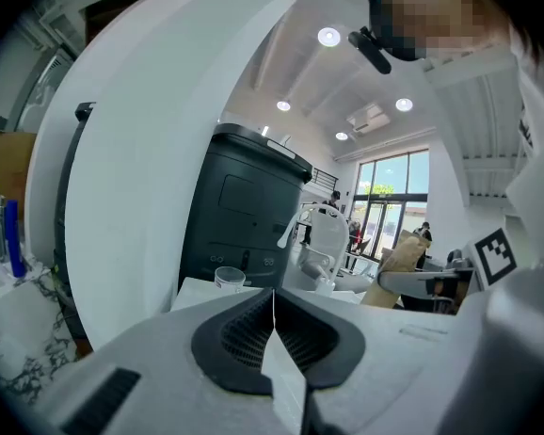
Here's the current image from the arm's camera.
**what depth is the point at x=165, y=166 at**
19.1 cm

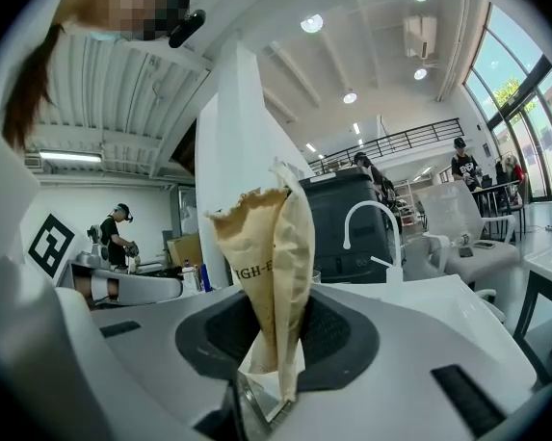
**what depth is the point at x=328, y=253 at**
73.4 cm

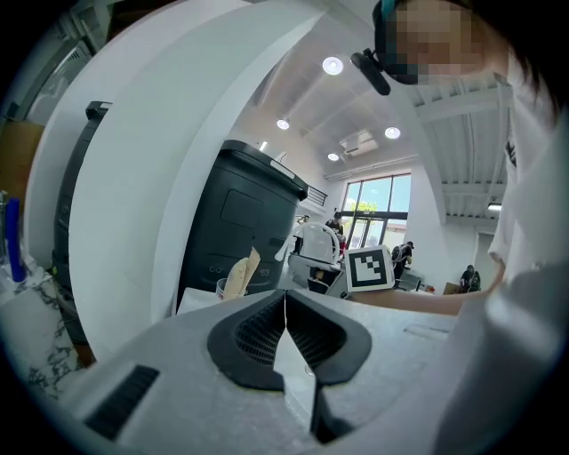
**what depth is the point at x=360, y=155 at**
533.8 cm

